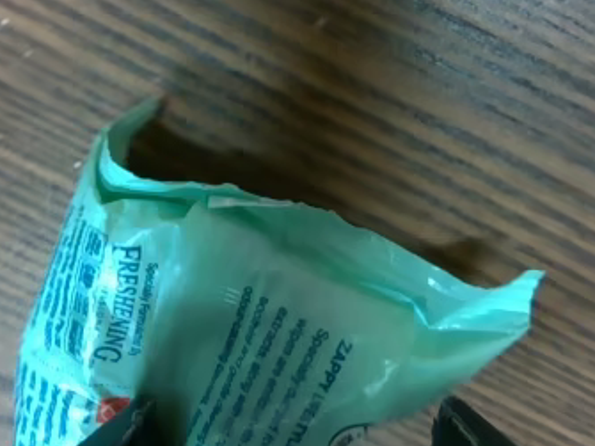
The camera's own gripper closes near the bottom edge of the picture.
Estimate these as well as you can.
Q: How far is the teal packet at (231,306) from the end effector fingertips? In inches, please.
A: 1.0
